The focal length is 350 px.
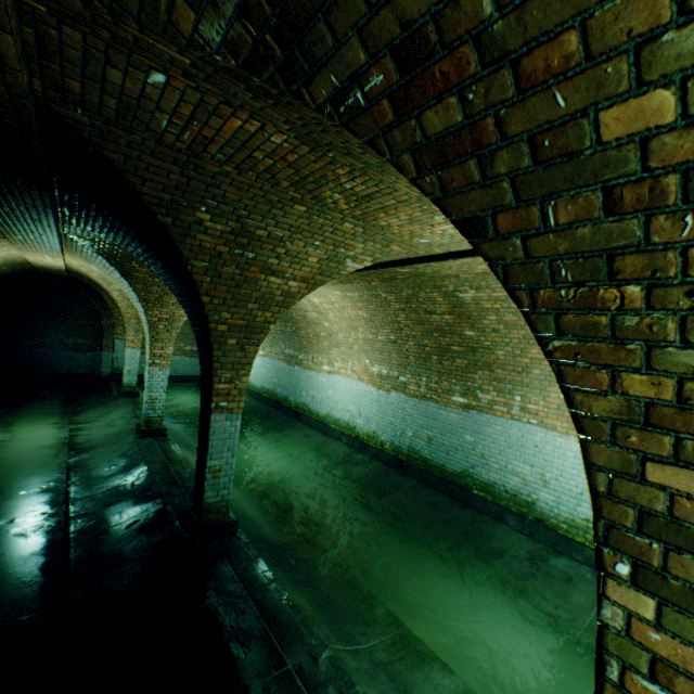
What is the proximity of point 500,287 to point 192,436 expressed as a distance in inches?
361

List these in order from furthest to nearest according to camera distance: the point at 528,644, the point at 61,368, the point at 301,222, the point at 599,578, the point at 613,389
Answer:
the point at 61,368 > the point at 528,644 > the point at 301,222 > the point at 599,578 > the point at 613,389

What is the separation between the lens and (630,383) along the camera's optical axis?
108 cm

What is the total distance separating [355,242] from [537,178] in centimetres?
340

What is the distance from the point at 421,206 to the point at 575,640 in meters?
5.52

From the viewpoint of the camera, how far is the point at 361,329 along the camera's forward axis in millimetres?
9539

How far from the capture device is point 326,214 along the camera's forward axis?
3.65 metres

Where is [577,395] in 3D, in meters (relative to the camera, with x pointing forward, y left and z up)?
(1.21, -0.80, -0.17)

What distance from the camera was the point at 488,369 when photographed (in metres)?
6.84

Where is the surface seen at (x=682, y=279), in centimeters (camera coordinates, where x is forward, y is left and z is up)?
(90, -87, 17)

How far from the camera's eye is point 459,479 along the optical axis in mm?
7328

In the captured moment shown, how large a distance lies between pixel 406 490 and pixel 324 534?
230 cm

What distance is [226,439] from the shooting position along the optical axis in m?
4.99

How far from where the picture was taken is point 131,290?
7.99 m

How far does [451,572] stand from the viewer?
558 cm

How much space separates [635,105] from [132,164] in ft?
10.6

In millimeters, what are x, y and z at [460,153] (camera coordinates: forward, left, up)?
(1114, -364, 622)

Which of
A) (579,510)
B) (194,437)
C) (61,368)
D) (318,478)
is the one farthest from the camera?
(61,368)

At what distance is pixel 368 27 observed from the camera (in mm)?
1017

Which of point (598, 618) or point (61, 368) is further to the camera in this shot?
point (61, 368)

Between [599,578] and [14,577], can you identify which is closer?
[599,578]

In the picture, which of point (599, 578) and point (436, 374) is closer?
point (599, 578)

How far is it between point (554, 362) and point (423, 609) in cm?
495
